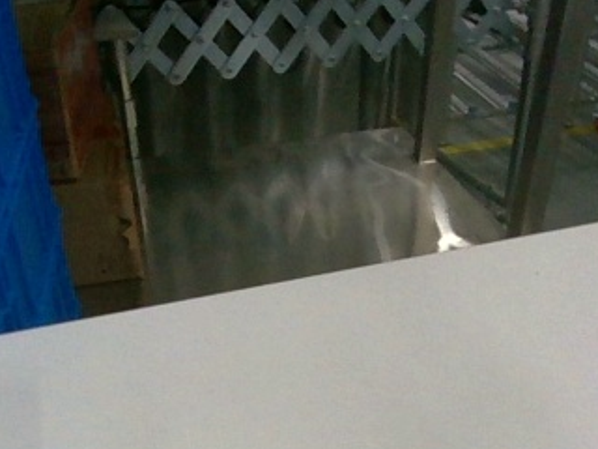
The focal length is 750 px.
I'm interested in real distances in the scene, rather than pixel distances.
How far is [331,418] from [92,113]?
0.793m

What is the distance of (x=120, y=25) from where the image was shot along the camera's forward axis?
58.21 inches

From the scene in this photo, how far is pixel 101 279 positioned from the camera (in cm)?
115.2

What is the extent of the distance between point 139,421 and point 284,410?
0.106 metres

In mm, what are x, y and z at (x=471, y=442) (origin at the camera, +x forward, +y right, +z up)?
(512, 120, -152)

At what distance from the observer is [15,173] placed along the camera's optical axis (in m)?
0.792

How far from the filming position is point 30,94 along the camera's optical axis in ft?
3.051

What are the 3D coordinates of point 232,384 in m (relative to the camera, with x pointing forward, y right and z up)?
(0.564, -0.051, -0.123)

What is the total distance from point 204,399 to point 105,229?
619 mm

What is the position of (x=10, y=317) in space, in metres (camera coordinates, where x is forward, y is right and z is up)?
(0.703, -0.277, -0.089)

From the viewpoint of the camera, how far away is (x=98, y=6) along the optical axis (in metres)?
1.492

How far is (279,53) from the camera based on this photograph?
1.596 m

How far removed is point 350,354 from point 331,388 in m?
0.043

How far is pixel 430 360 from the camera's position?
1.940 ft

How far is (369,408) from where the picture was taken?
1.775ft

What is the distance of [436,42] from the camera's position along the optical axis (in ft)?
4.639
